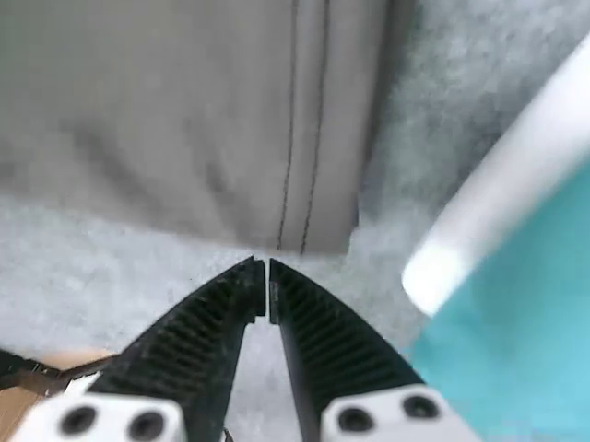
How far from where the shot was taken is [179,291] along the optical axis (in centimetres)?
19.0

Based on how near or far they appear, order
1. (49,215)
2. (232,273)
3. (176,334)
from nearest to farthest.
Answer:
(176,334)
(232,273)
(49,215)

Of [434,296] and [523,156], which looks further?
[434,296]

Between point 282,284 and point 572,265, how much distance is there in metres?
0.07

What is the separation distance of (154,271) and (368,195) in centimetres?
10.1

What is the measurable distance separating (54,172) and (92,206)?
0.059 feet

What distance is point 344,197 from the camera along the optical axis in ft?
0.45

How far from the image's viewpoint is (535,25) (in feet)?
0.33

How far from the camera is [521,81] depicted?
0.352 feet

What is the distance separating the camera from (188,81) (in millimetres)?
125

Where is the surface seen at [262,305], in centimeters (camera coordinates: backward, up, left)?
(-12.9, -2.7, 0.9)

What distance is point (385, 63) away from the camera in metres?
0.11

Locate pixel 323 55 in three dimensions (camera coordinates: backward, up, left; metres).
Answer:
(-0.106, 0.040, -0.008)

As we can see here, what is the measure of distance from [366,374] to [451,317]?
0.05 m

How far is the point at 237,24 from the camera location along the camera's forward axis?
110 mm

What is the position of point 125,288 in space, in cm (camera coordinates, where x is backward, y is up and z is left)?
(-19.5, -3.4, 7.6)

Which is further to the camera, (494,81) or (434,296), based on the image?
(434,296)

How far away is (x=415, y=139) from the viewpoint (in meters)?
0.12

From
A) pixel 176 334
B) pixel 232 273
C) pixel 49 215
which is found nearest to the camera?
pixel 176 334

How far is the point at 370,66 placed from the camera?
0.11 m

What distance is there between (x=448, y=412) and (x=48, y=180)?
0.503 ft
